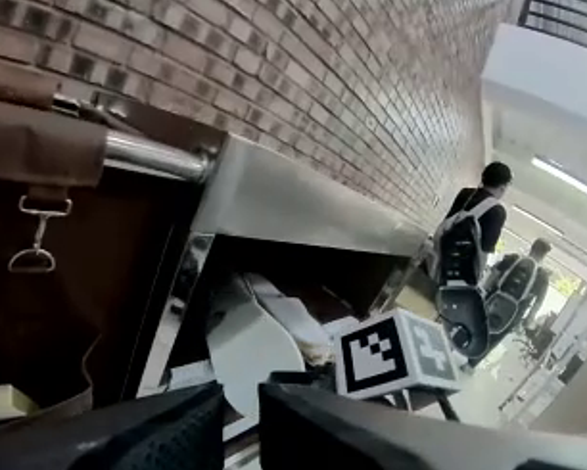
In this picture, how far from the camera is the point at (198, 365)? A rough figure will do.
385 mm
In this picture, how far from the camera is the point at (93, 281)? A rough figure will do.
185 mm
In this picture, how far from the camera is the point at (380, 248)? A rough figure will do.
542 mm
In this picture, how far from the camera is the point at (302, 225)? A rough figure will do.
305 mm
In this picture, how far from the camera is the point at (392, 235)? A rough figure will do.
555 mm
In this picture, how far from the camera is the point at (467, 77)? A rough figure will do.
2016 mm
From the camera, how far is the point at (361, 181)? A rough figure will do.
1525 mm
